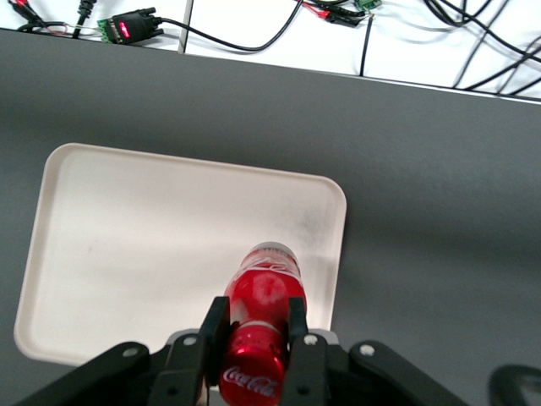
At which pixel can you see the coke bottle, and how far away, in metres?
(264, 288), 0.154 metres

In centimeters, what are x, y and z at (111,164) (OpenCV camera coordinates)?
(-20.6, -4.9, 40.9)

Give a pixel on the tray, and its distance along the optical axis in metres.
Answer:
(153, 229), 0.402 metres

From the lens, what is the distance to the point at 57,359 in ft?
1.298

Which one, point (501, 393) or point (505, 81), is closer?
point (501, 393)

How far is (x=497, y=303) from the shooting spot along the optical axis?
0.383 meters

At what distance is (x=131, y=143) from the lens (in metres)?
0.409

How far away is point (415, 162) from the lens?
0.396 metres

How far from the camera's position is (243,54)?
418mm

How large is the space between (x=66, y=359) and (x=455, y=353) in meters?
0.469

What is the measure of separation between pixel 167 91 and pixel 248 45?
120 mm

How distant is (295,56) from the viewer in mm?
417

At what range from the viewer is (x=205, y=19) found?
42.2 centimetres

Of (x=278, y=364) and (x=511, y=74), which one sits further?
(x=511, y=74)

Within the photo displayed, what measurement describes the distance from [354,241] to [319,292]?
0.074 meters

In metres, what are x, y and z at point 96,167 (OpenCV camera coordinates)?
(-0.225, -0.045, 0.409)

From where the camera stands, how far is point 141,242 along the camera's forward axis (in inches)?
15.82

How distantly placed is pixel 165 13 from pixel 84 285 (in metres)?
0.364
